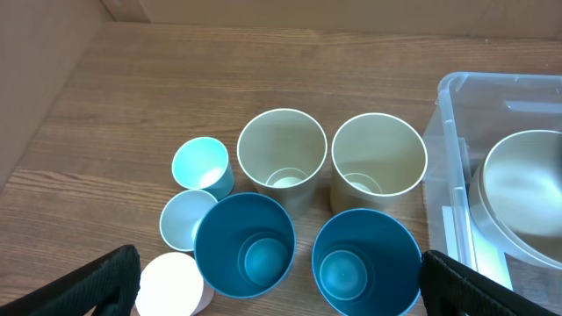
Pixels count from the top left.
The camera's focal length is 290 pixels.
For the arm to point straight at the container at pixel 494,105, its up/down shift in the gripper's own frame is 29 mm down.
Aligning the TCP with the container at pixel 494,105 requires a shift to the right.
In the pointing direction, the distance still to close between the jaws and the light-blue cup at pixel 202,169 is 305 mm.
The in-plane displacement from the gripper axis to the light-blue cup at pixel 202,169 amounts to 120 mm to the left and 130 mm down.
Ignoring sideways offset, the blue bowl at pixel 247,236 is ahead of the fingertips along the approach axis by 212 mm.
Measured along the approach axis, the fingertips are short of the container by 298 mm.
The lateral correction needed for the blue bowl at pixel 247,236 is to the left.
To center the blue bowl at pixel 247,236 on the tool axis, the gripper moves 45 mm to the left and 176 mm down.
